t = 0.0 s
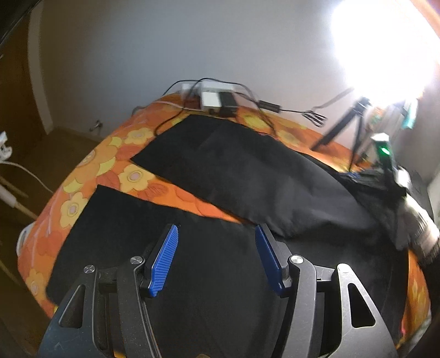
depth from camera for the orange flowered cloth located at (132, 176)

Around 25.0 centimetres.

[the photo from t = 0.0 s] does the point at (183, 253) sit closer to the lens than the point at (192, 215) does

Yes.

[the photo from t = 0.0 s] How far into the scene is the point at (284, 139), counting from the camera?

Around 38.1 centimetres.

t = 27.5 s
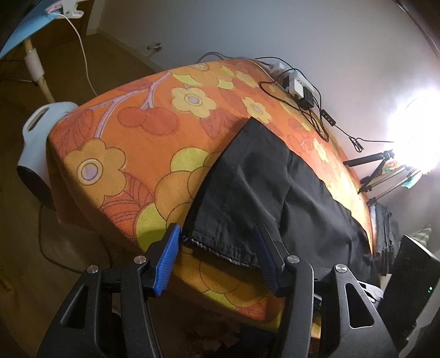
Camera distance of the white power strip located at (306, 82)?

Around 40.9 centimetres.

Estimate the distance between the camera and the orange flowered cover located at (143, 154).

Around 13.8 centimetres.

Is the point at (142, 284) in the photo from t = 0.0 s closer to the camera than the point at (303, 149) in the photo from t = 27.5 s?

Yes.

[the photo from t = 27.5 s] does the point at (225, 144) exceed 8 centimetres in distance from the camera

Yes.

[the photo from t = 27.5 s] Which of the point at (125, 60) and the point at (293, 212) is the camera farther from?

The point at (125, 60).

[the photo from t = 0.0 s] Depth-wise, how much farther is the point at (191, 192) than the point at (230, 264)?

Around 6.5 centimetres.

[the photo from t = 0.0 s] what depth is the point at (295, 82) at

Around 36.6 centimetres.

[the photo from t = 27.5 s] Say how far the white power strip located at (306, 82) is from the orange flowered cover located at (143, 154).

Around 53.1 centimetres.

